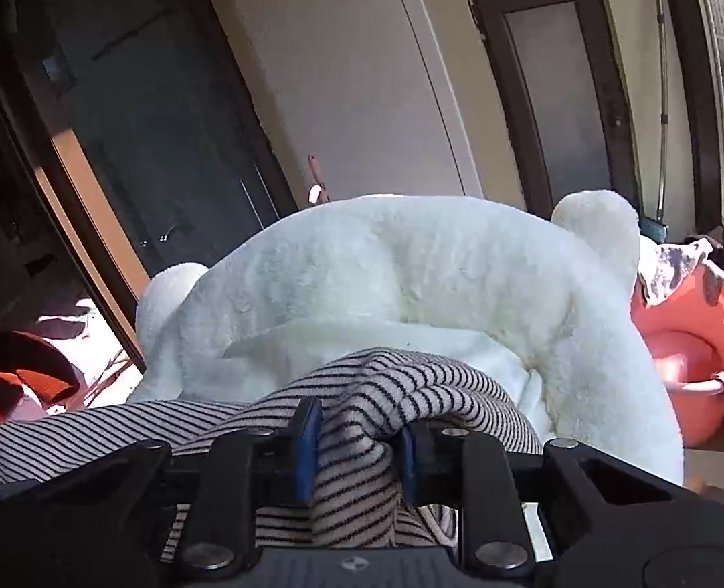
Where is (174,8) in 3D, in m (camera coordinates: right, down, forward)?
(-0.683, -1.044, 1.517)

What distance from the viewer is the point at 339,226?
0.411 metres

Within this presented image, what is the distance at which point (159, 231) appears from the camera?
1839 millimetres

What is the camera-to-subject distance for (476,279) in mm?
355

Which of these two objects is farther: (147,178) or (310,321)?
(147,178)

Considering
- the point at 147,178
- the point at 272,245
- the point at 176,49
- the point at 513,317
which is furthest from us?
the point at 147,178

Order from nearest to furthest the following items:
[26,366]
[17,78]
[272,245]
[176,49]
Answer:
[272,245] < [17,78] < [26,366] < [176,49]

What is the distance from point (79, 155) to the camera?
0.984 m

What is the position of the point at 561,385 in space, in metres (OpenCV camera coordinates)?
(0.123, 0.056, 0.287)

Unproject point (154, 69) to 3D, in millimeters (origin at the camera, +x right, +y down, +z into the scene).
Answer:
(-803, -872, 1685)

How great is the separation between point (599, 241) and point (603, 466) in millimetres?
319

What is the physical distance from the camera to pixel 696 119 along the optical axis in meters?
1.325

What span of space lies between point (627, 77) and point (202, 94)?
1511 mm

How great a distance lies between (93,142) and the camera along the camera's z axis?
1.906 m

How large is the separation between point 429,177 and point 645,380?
157.4 cm

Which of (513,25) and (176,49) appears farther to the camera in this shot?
(176,49)

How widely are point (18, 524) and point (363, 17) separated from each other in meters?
1.696

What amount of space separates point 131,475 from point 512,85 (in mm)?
1694

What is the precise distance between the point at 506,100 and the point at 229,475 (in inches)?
66.81

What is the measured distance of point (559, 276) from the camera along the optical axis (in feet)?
1.092

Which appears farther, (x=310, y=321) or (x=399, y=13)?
(x=399, y=13)

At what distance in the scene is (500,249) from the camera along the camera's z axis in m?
0.358

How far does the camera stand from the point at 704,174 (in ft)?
4.637
